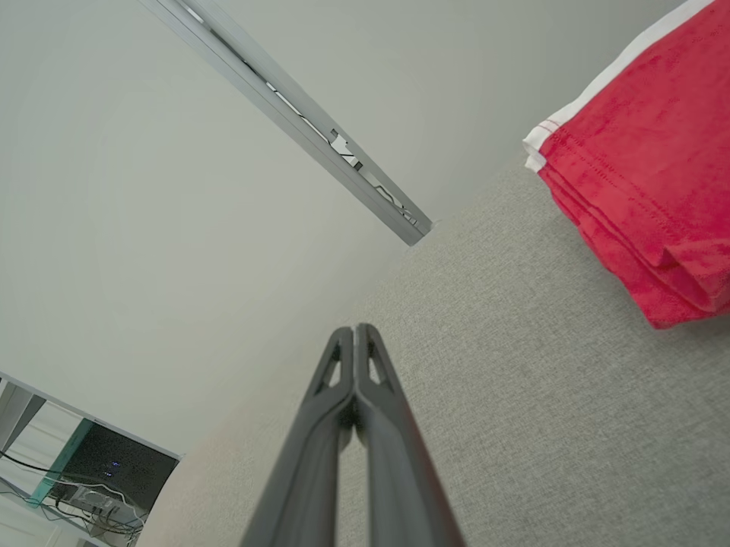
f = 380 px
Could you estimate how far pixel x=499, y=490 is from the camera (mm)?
189 millimeters

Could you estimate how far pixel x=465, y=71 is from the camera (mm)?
655 millimeters

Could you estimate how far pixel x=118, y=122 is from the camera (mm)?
680 millimeters

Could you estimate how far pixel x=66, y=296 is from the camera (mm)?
841 millimeters

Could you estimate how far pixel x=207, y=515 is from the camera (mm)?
404 millimeters

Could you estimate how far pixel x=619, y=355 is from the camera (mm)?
190 millimeters

